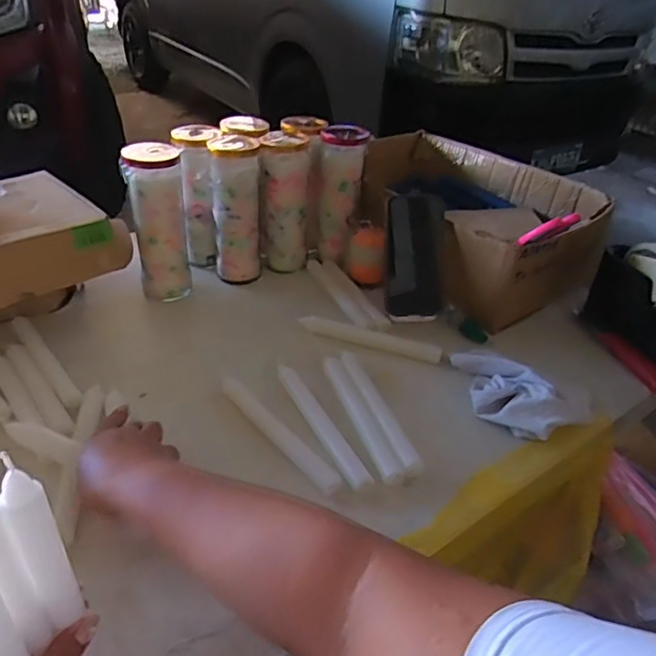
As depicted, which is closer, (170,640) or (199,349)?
(170,640)

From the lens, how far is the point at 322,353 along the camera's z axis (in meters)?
0.720

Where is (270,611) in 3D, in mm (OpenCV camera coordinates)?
(-36, 176, 349)

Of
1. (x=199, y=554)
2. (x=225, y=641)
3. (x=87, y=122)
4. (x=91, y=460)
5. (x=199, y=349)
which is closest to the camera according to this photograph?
(x=199, y=554)

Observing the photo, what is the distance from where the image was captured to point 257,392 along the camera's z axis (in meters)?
0.648

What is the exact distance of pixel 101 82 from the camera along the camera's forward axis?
227.0 centimetres

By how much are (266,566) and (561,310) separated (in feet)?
2.050

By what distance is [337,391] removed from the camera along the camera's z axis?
0.657 m

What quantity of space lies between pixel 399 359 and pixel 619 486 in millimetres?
377

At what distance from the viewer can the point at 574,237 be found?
0.872m

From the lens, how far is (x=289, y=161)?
82.0 cm

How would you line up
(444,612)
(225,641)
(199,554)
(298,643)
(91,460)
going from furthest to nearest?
(91,460)
(225,641)
(199,554)
(298,643)
(444,612)

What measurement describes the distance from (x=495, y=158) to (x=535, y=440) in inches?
24.73

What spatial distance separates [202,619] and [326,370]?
1.058 ft

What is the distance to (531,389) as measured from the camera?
0.651 metres

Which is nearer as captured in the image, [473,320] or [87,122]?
[473,320]

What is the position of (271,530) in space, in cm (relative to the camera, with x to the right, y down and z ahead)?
(-3.7, 13.2, 36.6)

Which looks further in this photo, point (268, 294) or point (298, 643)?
point (268, 294)

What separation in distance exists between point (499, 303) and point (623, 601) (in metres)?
0.400

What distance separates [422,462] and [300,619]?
259 mm

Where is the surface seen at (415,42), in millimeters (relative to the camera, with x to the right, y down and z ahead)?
(355, -1154, 2275)

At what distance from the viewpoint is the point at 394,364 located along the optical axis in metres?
0.694

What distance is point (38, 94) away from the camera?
6.203ft
